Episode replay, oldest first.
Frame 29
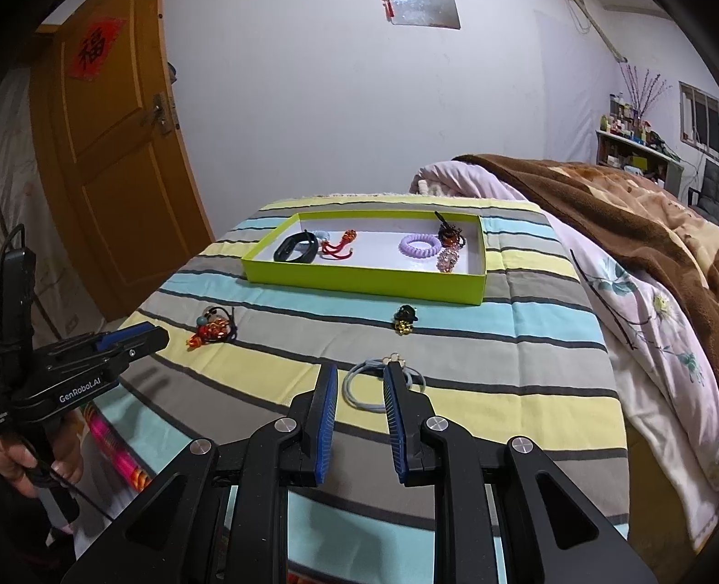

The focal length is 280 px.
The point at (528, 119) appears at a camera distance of 49.8 inches.
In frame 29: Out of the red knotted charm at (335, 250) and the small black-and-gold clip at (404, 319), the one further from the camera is the red knotted charm.
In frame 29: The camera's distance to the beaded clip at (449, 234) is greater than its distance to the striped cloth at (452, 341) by 4.7 inches.
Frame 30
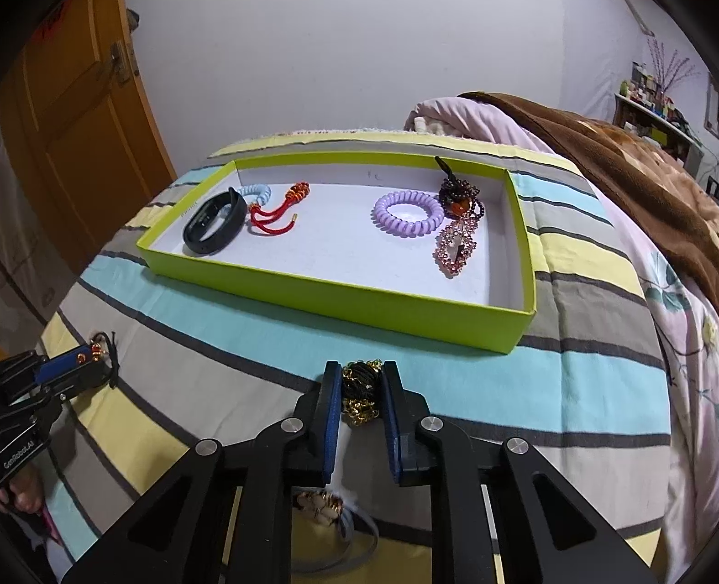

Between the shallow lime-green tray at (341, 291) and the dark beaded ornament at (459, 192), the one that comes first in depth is the shallow lime-green tray.
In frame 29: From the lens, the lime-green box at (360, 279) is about 11.0 inches away.
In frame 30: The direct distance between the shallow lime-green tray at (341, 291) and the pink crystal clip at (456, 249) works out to 3.5 inches.
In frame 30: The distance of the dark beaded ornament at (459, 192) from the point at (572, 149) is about 16.7 inches.
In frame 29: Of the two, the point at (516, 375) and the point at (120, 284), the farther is the point at (120, 284).
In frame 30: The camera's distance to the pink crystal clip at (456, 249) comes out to 6.8 inches.
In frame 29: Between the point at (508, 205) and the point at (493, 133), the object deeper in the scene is the point at (493, 133).
